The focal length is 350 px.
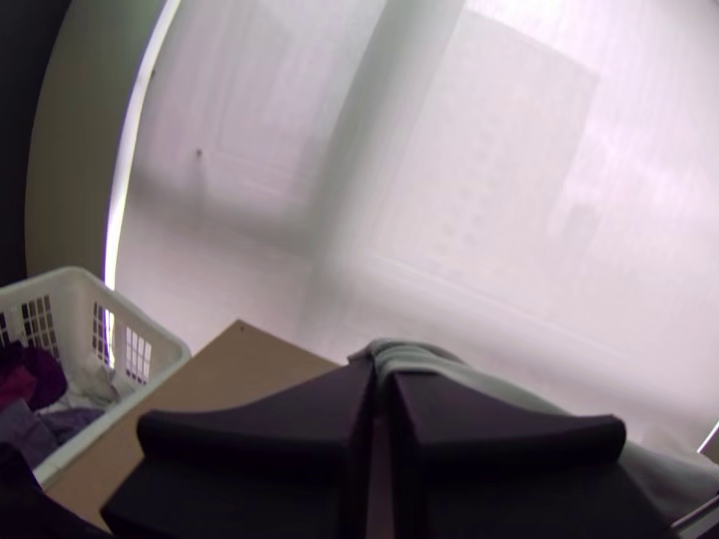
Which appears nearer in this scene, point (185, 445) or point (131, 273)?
point (185, 445)

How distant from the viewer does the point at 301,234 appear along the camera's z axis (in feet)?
2.045

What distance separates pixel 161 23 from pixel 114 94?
20.2 centimetres

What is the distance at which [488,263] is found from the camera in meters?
0.581

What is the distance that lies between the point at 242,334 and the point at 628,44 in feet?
3.123

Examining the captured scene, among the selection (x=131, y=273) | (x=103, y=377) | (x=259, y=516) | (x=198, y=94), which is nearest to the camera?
(x=259, y=516)

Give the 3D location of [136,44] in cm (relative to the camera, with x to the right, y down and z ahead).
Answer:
(-53.3, -52.7, 54.9)

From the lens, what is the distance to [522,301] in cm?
58.9

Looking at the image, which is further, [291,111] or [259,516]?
[291,111]

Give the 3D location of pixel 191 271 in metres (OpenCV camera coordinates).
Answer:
(-0.365, 0.004, 0.685)

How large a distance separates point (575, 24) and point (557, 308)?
1.841 ft

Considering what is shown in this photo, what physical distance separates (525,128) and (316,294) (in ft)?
1.605

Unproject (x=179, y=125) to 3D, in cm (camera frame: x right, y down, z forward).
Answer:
(-37.8, -29.9, 60.1)

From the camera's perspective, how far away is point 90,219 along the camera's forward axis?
692 millimetres

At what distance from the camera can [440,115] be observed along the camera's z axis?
52.7 centimetres

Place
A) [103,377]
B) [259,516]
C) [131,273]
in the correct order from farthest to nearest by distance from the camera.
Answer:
[131,273], [103,377], [259,516]

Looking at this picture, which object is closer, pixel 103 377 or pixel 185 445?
pixel 185 445

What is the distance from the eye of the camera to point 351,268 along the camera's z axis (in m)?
0.626

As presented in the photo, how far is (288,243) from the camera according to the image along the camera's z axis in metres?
0.632

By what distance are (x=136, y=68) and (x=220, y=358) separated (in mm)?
674

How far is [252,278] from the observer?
2.182 ft

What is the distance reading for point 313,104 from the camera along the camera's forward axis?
21.81 inches

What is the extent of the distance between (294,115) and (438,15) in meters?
0.318
